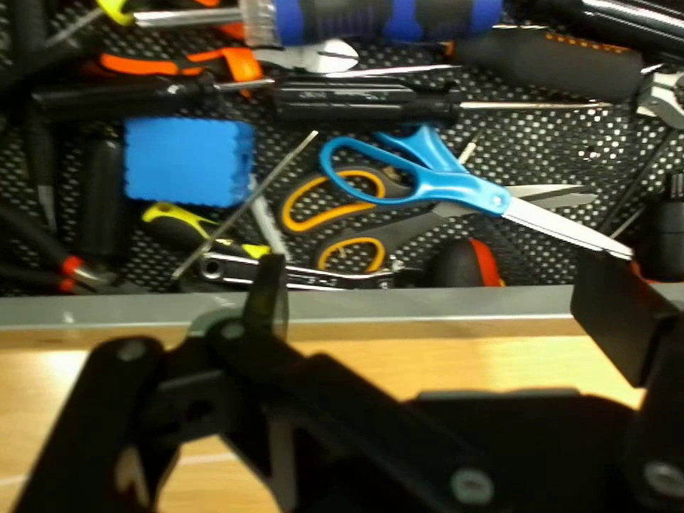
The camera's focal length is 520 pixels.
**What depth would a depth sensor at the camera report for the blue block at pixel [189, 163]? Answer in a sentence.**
The estimated depth of the blue block at pixel [189, 163] from the camera is 295 millimeters.

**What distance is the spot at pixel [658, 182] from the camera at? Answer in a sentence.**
Relative to the camera, the spot at pixel [658, 182] sits at a depth of 338 millimeters.

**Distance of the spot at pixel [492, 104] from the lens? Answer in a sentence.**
The z-distance from the camera to the spot at pixel [492, 104] is 318 millimeters.

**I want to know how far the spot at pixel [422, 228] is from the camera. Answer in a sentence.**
The spot at pixel [422, 228] is at a depth of 339 millimeters.

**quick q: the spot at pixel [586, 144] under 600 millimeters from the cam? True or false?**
True

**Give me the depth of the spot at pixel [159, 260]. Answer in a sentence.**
The range from the camera to the spot at pixel [159, 260] is 336 millimeters.

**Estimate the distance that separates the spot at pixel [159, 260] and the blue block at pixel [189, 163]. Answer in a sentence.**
The straight-line distance between the spot at pixel [159, 260] and the blue block at pixel [189, 163] is 75 millimeters.

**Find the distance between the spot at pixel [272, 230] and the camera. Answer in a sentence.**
The spot at pixel [272, 230] has a depth from the camera of 333 millimeters.

